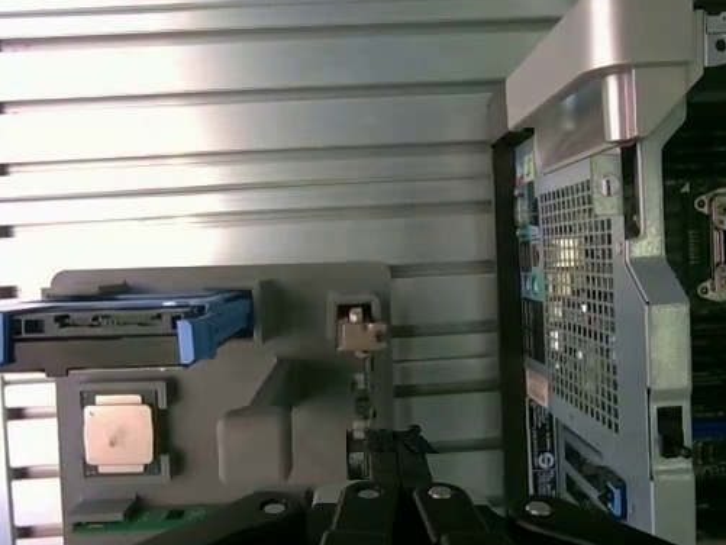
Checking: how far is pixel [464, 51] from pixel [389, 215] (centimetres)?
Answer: 11.9 cm
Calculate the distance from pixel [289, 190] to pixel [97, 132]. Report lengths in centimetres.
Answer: 13.1 cm
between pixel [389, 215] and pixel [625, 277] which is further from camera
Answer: Pixel [389, 215]
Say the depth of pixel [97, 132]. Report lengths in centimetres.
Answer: 37.3 cm
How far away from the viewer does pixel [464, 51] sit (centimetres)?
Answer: 37.4 cm
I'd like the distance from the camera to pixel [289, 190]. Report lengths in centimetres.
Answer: 37.6 cm
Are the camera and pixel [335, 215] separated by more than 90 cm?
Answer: Nope
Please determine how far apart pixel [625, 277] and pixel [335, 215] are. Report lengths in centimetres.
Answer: 19.9 cm
